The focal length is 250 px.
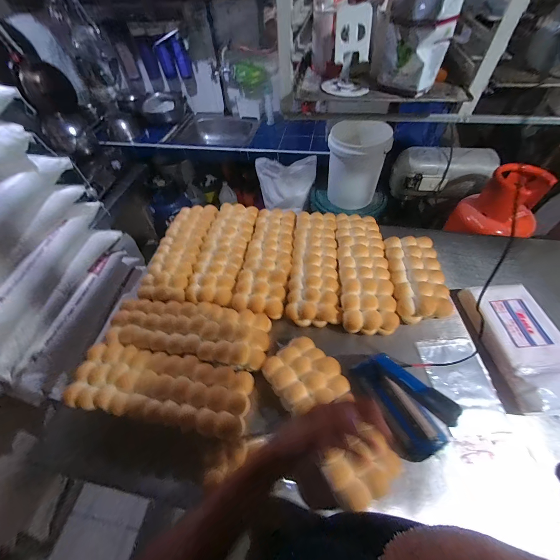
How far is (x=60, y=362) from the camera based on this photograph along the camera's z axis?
102.8 centimetres

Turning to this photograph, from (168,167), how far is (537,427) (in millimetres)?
2279

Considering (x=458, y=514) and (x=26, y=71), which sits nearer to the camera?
(x=458, y=514)

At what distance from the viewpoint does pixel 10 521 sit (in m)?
0.949

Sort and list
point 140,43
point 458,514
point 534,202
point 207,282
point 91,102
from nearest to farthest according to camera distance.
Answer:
point 458,514 < point 207,282 < point 534,202 < point 140,43 < point 91,102

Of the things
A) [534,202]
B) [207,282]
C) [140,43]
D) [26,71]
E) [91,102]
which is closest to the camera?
[207,282]

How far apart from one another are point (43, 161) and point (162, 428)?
106.8cm

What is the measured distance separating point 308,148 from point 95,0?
1.513 metres

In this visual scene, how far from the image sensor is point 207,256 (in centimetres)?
77.5

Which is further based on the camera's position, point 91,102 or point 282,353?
point 91,102

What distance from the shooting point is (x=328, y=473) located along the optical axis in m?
0.448

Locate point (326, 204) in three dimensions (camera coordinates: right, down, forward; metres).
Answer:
(0.277, -0.446, 1.490)

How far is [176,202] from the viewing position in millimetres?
1938

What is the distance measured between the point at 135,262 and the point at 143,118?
4.090 ft

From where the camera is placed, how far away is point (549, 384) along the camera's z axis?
53.8cm

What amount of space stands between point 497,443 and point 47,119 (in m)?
2.457

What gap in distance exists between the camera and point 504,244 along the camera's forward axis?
820 mm

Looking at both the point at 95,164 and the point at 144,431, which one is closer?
the point at 144,431

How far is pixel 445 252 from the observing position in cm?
83.3

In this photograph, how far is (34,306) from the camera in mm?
945

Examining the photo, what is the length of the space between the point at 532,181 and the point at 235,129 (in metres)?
1.839

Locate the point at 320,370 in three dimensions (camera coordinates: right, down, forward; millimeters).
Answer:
(90, 200, 557)

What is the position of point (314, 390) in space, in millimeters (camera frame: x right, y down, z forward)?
(74, 236, 534)
